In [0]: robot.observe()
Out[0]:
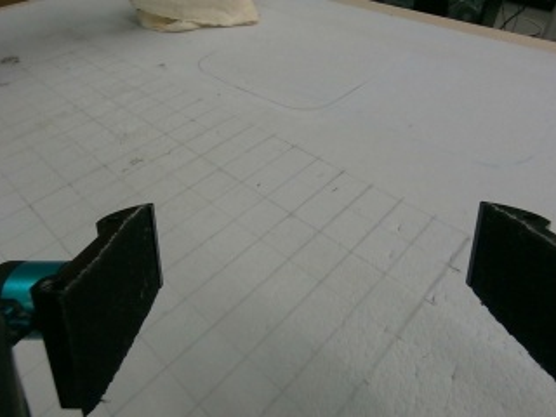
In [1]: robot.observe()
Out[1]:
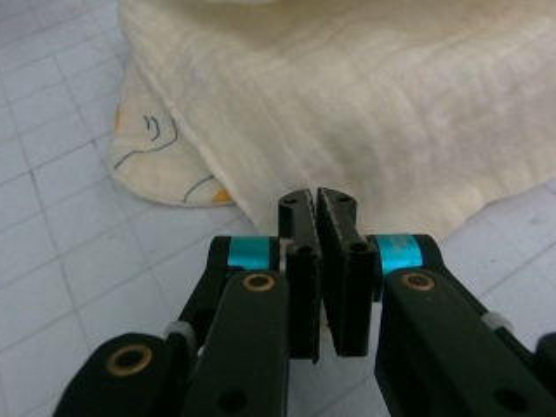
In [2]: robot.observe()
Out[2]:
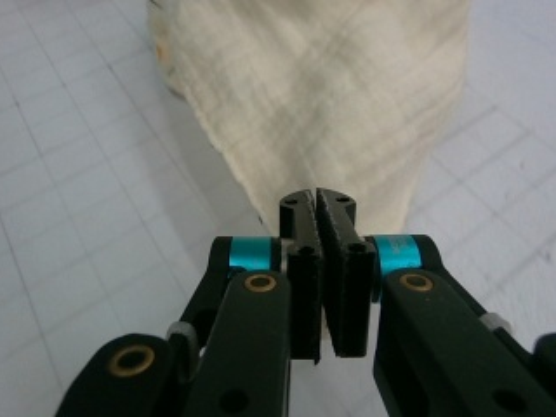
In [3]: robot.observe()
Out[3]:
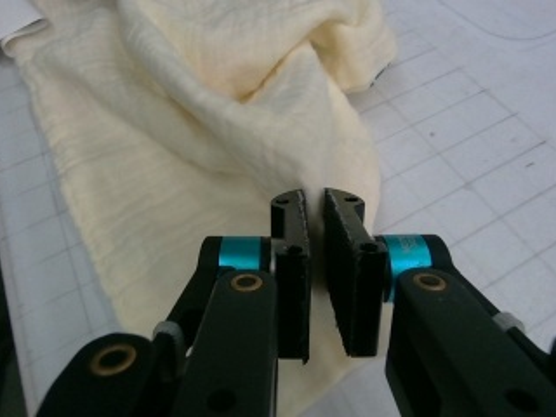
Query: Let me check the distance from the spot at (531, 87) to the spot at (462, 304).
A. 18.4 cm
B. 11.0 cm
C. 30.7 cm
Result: A. 18.4 cm
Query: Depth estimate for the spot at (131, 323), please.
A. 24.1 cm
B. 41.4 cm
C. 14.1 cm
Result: C. 14.1 cm
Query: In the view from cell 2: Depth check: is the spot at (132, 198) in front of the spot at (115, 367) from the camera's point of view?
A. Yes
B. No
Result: B. No
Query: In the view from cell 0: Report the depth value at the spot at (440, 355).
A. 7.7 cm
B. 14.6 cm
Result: B. 14.6 cm
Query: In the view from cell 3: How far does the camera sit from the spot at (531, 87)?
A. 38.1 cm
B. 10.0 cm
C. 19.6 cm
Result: C. 19.6 cm
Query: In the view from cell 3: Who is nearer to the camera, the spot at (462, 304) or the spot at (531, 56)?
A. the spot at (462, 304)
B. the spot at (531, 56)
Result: A. the spot at (462, 304)
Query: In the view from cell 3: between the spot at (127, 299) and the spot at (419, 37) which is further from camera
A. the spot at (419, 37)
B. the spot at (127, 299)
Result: A. the spot at (419, 37)
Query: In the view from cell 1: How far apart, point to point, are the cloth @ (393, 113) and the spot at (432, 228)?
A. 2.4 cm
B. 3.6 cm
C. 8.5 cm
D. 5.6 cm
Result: B. 3.6 cm
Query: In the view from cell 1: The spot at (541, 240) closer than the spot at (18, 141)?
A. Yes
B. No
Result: A. Yes
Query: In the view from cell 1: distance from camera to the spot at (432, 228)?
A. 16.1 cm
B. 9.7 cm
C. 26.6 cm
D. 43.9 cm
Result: B. 9.7 cm
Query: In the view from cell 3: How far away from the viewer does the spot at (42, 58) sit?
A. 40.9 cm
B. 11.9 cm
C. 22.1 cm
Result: C. 22.1 cm
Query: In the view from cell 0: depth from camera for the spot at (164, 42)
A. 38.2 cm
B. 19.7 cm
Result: A. 38.2 cm
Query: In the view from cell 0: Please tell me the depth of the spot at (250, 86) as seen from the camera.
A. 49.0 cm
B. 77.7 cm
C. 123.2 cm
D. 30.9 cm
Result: D. 30.9 cm
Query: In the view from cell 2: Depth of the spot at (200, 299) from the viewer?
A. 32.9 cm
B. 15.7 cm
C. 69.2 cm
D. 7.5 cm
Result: D. 7.5 cm
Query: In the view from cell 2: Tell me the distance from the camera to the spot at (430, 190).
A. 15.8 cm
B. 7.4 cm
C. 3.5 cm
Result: A. 15.8 cm
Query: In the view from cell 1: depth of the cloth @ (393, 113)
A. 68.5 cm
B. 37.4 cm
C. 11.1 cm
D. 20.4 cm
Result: C. 11.1 cm
